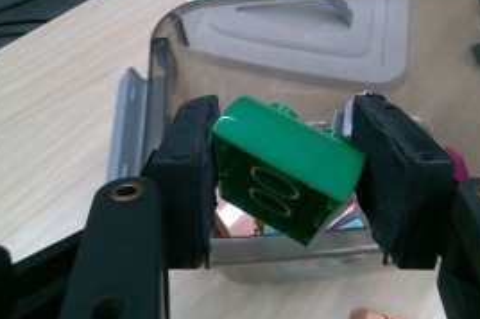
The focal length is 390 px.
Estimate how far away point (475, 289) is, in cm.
6.7
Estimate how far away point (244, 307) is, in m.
0.261
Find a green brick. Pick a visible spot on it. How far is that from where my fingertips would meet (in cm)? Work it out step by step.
Where the fingertips would meet: pixel (287, 135), depth ~ 11.4 cm
Green brick: pixel (287, 178), depth ~ 9.0 cm
Ahead = object depth - fingertip depth = 9.0 - 11.4 = -2.4 cm
Right of the fingertips ~ -0.2 cm
Down from the fingertips ~ 0.8 cm
Distance = sqrt(ahead**2 + right**2 + down**2) = sqrt((-2.4)**2 + (-0.2)**2 + 0.8**2) = 2.5 cm
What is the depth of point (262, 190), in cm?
9.6
